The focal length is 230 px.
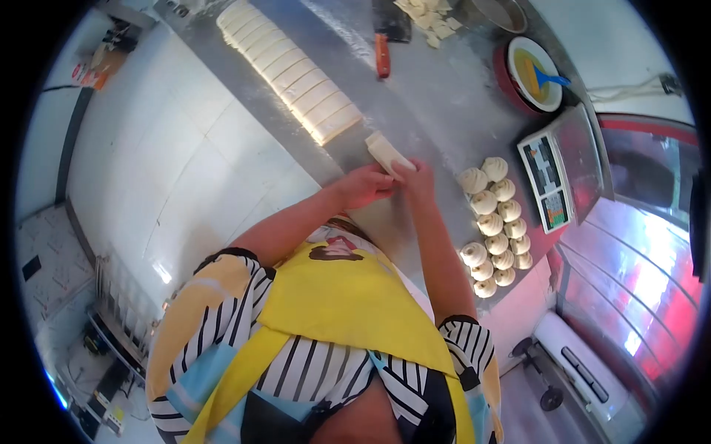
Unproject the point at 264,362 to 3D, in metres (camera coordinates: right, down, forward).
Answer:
(-0.079, 0.111, 0.146)

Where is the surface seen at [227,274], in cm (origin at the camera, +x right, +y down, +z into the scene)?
(-16.0, 6.0, 23.2)

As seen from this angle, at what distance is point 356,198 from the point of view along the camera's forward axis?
434 mm

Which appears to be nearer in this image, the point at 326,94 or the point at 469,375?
the point at 469,375

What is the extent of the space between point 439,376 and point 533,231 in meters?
0.689

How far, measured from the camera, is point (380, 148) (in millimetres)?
449

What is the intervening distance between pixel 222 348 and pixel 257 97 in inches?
20.43

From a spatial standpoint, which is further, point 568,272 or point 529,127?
point 568,272

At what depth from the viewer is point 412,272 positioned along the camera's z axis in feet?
1.986

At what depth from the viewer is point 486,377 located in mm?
235

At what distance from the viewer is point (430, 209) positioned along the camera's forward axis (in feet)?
1.289

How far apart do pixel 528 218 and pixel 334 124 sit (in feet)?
2.186

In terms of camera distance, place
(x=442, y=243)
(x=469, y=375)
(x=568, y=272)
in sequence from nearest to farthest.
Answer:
(x=469, y=375)
(x=442, y=243)
(x=568, y=272)

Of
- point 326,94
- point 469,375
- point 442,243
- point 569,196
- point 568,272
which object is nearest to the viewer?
point 469,375

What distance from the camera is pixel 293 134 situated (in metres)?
0.473

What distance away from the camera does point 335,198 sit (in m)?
0.405

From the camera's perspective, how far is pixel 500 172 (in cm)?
48.4

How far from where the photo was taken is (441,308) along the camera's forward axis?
0.376 meters

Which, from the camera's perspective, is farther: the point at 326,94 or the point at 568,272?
the point at 568,272

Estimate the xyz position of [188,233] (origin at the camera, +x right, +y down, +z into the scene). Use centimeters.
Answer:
(-123.5, 6.4, 127.1)

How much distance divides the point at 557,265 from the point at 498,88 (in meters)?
2.627

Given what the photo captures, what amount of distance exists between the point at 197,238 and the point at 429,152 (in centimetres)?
161.3

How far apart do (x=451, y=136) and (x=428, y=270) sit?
0.336 meters
